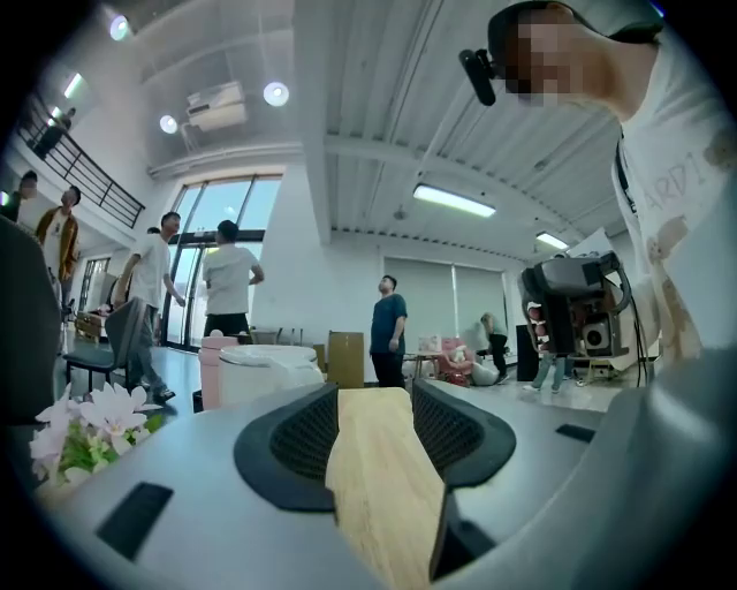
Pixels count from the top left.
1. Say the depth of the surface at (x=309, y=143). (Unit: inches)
About 49.7 in.
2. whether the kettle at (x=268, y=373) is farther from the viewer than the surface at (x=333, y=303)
No.
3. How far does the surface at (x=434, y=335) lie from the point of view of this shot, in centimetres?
About 241.0 cm.
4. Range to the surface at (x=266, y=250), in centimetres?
About 285.0 cm.
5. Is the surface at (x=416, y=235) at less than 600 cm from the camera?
Yes.
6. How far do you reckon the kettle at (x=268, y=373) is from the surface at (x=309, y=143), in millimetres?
About 1914 mm.
